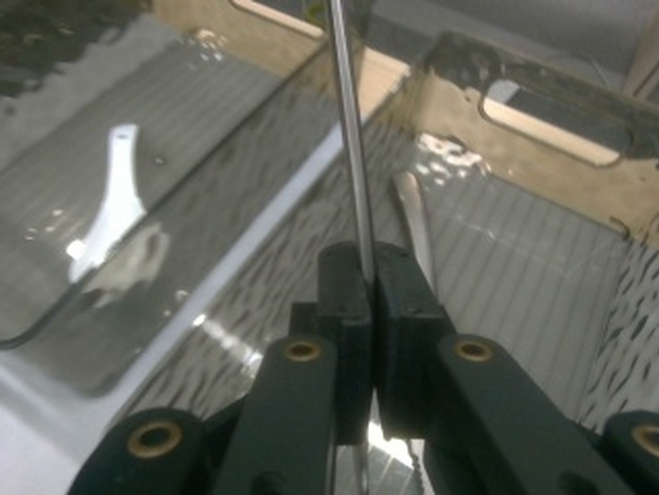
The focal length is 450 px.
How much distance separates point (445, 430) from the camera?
0.223ft

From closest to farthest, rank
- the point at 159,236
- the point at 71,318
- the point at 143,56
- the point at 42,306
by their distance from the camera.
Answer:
the point at 71,318
the point at 159,236
the point at 42,306
the point at 143,56

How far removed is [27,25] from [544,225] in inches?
13.72

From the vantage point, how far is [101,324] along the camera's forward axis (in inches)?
6.86

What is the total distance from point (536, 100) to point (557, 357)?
0.145 meters

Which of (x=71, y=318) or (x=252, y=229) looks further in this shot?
(x=252, y=229)

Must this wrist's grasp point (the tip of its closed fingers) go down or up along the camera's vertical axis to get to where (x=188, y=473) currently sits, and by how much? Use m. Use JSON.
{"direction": "down", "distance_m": 0.019}

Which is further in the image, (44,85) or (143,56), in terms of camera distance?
(143,56)

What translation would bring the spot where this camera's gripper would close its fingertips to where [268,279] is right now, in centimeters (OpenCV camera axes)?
(-3.2, 0.7, 7.3)

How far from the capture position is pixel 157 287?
0.199 metres

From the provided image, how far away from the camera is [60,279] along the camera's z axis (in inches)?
9.16

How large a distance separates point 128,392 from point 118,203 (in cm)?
10.1

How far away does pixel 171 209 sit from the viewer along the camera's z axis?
180 mm

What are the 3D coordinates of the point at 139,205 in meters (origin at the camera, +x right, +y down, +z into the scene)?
(-0.105, -0.023, 0.245)

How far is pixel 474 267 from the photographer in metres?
0.258

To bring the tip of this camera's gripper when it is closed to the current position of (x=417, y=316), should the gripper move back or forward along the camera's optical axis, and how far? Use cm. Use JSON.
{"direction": "back", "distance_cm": 3.8}

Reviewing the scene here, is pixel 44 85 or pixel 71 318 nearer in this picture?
pixel 71 318

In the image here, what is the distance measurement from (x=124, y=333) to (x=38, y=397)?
0.057 meters

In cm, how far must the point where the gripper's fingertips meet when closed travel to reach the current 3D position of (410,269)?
2.5

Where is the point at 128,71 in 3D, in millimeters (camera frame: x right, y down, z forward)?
(-144, -127, 318)

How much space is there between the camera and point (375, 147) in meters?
0.235

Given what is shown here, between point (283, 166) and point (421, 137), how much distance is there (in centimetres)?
10.3

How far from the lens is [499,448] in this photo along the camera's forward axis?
51 mm

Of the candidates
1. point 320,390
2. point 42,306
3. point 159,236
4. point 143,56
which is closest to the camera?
point 320,390

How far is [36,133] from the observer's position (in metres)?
0.276

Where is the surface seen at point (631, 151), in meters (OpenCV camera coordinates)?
(0.166, -0.053, 0.248)

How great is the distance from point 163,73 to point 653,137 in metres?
0.311
